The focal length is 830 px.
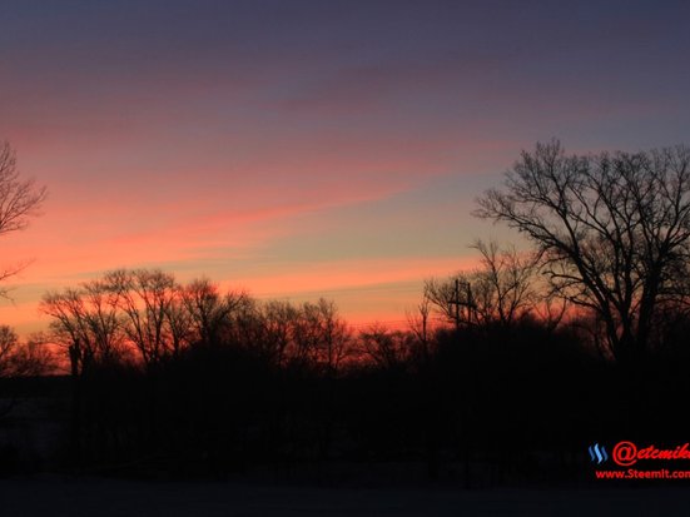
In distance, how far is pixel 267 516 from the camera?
18657 millimetres

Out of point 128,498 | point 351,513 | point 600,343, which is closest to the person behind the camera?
point 351,513

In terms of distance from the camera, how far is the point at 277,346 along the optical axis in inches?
2877

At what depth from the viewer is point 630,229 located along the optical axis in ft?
126

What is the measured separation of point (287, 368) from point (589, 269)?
3088 centimetres

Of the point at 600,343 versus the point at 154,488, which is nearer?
the point at 154,488

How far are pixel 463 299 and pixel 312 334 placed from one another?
21.4 m

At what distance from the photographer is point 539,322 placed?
63.4 metres

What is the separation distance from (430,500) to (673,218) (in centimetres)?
2088

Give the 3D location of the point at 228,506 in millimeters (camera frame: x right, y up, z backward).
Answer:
(-3041, -6473, -21506)

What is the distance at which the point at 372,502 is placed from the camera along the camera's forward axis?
23.1 meters

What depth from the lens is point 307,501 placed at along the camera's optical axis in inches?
923

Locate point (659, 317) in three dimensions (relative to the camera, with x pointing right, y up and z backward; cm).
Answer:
(1414, -265, -3725)

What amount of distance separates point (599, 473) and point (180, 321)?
47115mm

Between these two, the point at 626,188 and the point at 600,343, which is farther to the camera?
the point at 600,343

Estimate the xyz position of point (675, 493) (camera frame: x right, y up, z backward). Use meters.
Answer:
(9.58, -6.82, -23.99)

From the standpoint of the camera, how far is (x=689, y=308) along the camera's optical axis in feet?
121

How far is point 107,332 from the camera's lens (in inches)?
2852

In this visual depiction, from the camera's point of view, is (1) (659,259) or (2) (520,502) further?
(1) (659,259)

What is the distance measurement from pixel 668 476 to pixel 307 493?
46.4 feet

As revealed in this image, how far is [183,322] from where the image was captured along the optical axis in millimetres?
72819

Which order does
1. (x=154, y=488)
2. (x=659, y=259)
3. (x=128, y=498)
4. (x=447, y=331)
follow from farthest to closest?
1. (x=447, y=331)
2. (x=659, y=259)
3. (x=154, y=488)
4. (x=128, y=498)

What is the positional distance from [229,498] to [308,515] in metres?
6.03
